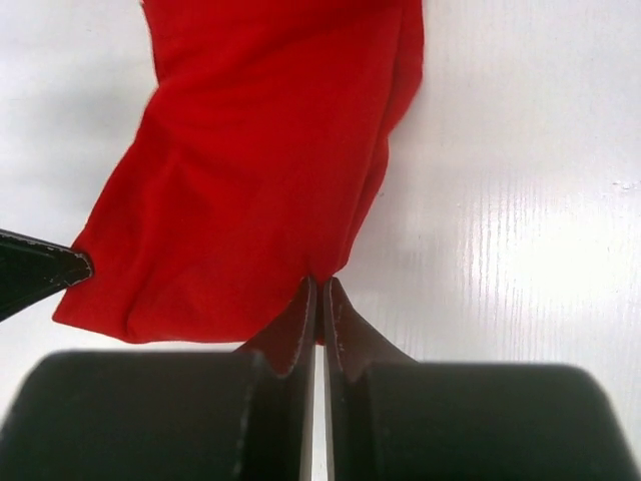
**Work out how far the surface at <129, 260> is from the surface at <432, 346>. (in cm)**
about 19.0 centimetres

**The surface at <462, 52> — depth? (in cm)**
about 23.1 centimetres

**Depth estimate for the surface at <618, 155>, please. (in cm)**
about 21.0 centimetres

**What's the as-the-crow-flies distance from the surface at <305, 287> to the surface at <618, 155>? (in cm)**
about 19.5 centimetres

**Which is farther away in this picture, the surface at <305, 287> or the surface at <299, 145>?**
the surface at <299, 145>

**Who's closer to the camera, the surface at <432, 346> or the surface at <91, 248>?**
the surface at <91, 248>

